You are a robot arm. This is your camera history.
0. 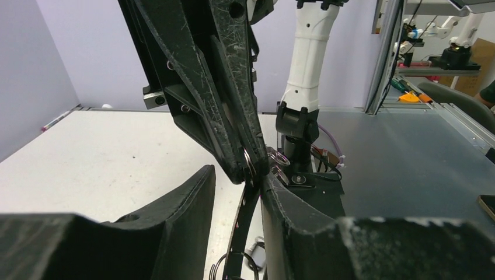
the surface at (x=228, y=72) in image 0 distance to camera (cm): 12.1
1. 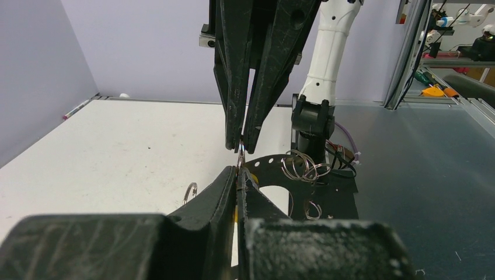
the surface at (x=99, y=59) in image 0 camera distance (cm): 84.4
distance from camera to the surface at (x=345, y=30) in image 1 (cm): 45.5
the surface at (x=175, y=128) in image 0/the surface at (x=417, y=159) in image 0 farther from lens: surface at (x=175, y=128) in image 0
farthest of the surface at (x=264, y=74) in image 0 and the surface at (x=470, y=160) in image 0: surface at (x=264, y=74) in image 0
